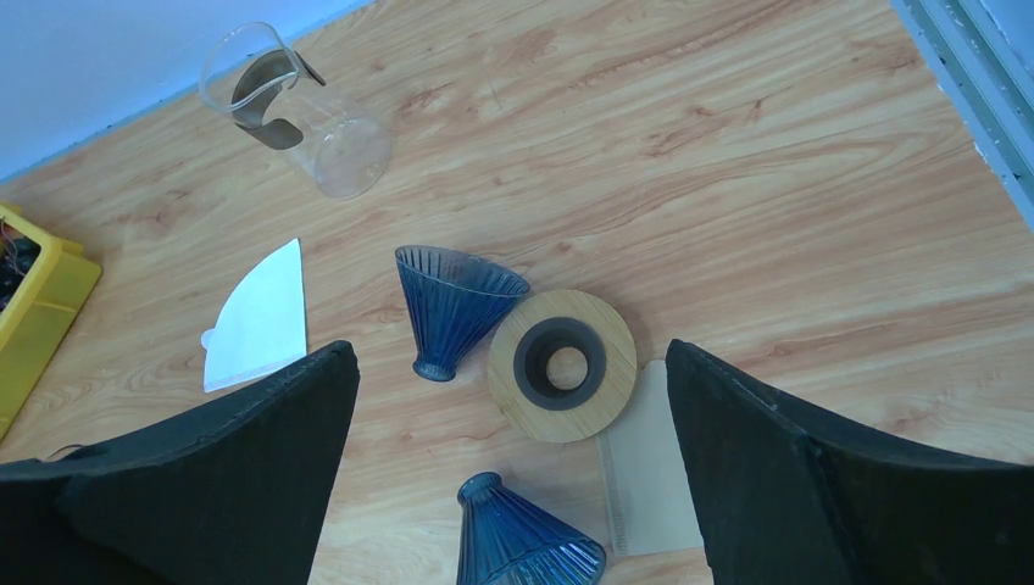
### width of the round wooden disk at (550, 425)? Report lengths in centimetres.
9.7 centimetres

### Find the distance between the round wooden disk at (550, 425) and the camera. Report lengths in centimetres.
32.9 centimetres

